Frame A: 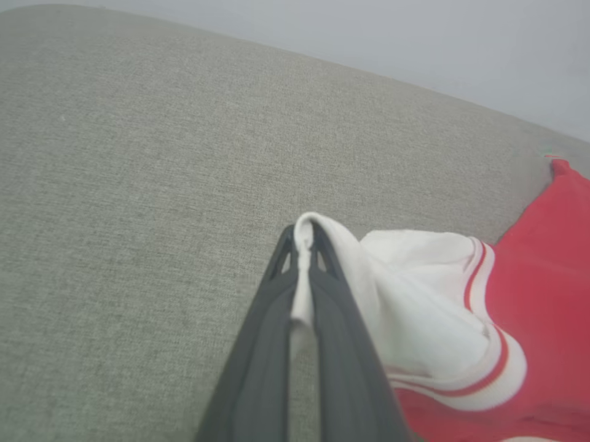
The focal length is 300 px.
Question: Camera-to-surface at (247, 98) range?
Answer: Approx. 11.1 inches.

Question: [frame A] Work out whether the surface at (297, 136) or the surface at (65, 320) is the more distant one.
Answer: The surface at (297, 136).

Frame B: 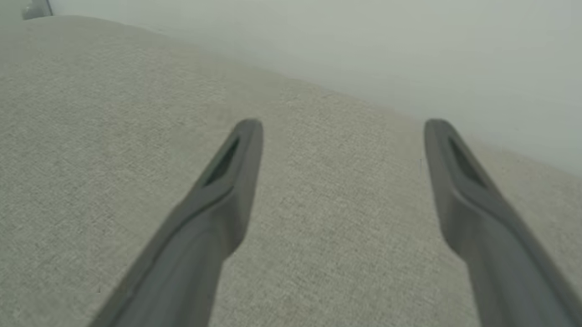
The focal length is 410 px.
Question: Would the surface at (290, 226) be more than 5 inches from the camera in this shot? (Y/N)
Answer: Y.

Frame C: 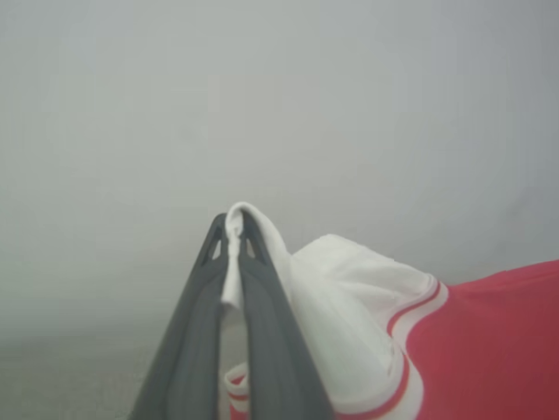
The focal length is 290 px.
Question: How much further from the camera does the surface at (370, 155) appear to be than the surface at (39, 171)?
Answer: Approx. 5.4 inches.

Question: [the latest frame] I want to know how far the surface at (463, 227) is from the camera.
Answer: Approx. 24.2 inches.

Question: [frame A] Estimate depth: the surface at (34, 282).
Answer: Approx. 6.1 inches.

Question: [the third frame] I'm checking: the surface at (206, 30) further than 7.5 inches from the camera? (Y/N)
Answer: Y.

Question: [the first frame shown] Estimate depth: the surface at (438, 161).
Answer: Approx. 11.0 inches.

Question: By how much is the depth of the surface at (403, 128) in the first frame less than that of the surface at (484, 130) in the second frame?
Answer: 7.3 inches.

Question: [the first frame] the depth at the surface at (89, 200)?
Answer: Approx. 7.3 inches.

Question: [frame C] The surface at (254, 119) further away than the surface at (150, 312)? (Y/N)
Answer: N.

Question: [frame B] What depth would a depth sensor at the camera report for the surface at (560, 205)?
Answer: Approx. 11.1 inches.

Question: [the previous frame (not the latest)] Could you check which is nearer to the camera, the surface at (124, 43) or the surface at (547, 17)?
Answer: The surface at (547, 17).

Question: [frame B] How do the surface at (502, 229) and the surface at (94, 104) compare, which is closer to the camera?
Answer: The surface at (502, 229).

